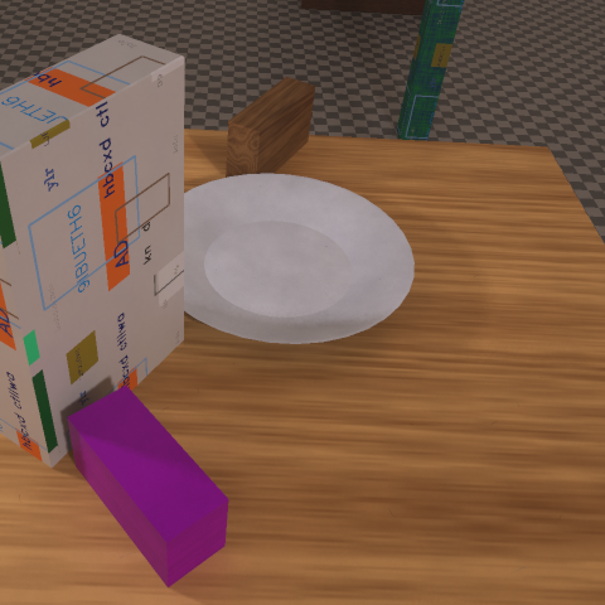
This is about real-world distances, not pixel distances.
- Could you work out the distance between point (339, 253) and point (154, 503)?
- 10.7 inches.
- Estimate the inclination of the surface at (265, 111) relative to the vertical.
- 90 degrees.
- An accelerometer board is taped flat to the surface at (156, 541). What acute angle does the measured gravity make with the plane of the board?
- 1 degree.
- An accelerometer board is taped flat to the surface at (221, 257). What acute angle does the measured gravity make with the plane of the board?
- 90 degrees.
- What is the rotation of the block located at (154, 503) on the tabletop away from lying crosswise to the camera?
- 47 degrees.
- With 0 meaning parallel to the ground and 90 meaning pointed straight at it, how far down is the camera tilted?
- 43 degrees.
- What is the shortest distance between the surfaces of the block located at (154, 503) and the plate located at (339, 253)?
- 3.3 inches.
